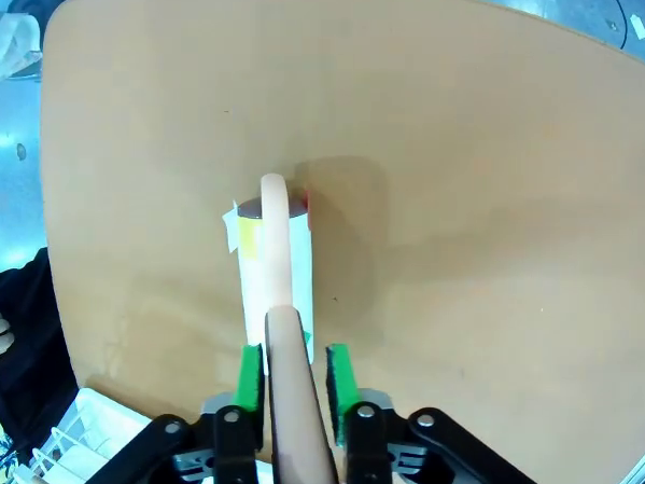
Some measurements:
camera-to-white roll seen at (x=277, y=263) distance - 7.1 inches
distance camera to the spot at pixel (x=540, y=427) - 10.1 inches
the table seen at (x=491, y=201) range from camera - 8.2 inches
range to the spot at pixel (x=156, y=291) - 12.0 inches
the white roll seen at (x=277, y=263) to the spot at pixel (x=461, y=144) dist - 4.7 inches
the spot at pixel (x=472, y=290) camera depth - 9.2 inches
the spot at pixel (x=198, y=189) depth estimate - 10.2 inches
